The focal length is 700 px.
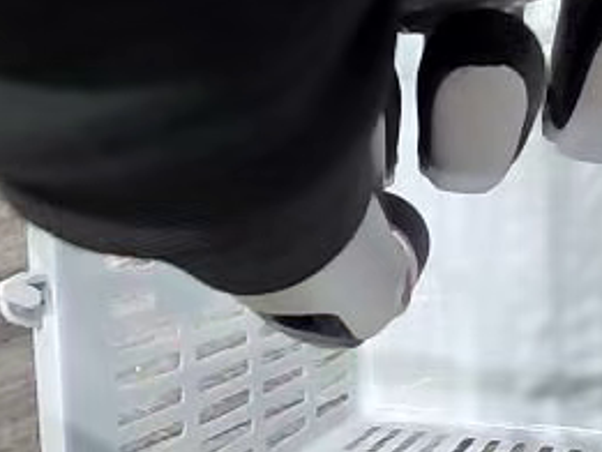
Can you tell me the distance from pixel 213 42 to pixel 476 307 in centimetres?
35.9

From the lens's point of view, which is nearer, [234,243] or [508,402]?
[234,243]

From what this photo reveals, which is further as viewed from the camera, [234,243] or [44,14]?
[234,243]

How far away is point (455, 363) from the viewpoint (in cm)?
39.0

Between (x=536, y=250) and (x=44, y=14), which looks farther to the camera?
(x=536, y=250)

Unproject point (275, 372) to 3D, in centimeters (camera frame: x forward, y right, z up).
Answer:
(36.0, -1.2, -7.4)

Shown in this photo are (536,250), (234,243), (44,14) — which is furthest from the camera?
(536,250)

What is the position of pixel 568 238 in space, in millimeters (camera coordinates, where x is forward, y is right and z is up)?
(368, 144, -7)

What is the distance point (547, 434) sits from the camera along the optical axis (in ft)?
1.181

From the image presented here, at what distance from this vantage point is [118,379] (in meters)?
0.303

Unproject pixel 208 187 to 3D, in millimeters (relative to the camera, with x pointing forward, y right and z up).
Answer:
(63, -8, 4)

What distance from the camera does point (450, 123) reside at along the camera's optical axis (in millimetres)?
94

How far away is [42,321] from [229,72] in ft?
0.846

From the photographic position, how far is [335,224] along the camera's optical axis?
0.266 ft

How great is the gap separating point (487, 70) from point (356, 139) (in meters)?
0.024

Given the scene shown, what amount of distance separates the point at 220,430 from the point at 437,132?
0.268 m

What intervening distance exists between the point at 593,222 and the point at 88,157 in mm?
350

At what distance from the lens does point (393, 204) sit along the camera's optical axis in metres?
0.102

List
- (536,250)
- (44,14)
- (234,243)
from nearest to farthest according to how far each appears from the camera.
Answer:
(44,14) < (234,243) < (536,250)

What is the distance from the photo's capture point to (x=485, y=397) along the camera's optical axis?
0.385 meters

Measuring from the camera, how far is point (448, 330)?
393 mm

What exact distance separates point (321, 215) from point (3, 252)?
743mm

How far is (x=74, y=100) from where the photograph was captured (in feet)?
0.176
